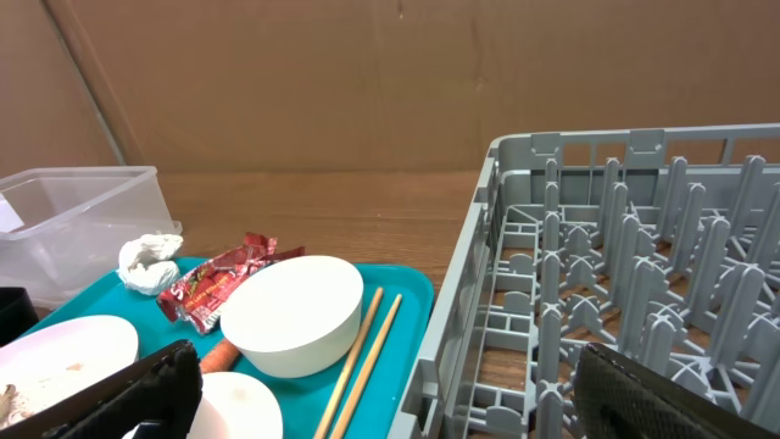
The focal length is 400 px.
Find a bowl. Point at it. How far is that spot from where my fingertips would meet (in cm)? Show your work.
Where the fingertips would meet: pixel (385, 363), depth ≈ 9.5 cm
Bowl: pixel (293, 314), depth ≈ 32.8 cm
Forward = object depth - fingertip depth = 32.8 - 9.5 = 23.3 cm
Right of the fingertips ≈ -7.7 cm
Down from the fingertips ≈ 4.5 cm
Total distance = sqrt(forward^2 + right^2 + down^2) = sqrt(23.3^2 + (-7.7)^2 + 4.5^2) = 24.9 cm
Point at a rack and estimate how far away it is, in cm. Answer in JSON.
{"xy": [609, 281], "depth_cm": 34.6}
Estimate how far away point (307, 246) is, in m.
0.502
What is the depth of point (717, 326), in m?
0.243
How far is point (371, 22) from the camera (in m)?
0.575
